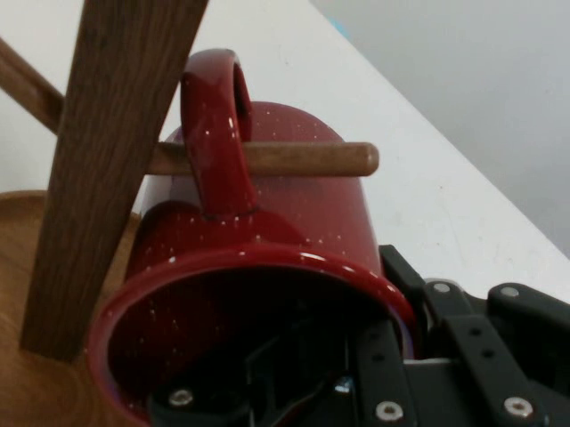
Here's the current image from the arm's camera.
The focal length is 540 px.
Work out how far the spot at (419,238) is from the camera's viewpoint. approximately 40.3 cm
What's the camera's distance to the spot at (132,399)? approximately 15.7 cm
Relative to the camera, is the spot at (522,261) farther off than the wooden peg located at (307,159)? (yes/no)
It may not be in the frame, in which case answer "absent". yes
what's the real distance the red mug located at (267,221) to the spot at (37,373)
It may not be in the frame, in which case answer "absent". approximately 14.1 cm
